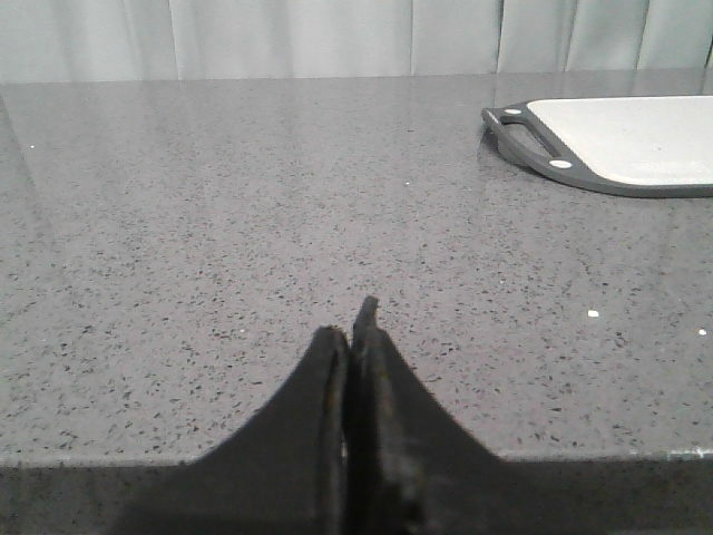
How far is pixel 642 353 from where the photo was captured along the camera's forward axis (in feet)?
0.737

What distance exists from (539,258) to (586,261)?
0.024 metres

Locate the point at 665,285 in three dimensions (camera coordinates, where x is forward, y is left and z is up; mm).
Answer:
(269, -151, -21)

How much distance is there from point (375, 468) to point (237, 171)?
1.230 ft

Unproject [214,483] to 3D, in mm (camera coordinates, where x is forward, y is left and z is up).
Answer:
(62, 16, -27)

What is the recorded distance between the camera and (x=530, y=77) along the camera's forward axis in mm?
719

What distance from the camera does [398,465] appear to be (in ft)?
0.233

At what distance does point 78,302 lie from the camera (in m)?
0.270

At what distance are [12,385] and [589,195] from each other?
0.342m

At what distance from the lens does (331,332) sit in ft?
0.385

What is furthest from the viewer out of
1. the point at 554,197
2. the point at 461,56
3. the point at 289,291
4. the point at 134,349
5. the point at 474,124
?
the point at 461,56

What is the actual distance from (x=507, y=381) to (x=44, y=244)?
0.274 m

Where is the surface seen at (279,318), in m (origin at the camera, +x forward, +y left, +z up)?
(0.253, 0.036, -0.035)

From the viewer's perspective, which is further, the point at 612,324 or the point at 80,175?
the point at 80,175

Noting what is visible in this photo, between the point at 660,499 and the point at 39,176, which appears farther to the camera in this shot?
the point at 39,176

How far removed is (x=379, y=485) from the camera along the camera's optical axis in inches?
2.96

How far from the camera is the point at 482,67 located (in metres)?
0.740

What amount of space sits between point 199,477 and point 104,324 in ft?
0.702

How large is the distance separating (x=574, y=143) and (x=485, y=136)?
3.05 inches

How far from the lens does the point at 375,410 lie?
8.8cm

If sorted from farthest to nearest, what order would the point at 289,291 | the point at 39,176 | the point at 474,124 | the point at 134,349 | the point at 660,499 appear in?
the point at 474,124, the point at 39,176, the point at 289,291, the point at 134,349, the point at 660,499

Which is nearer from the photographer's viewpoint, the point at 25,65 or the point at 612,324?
the point at 612,324

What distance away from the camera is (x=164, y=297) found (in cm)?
27.2
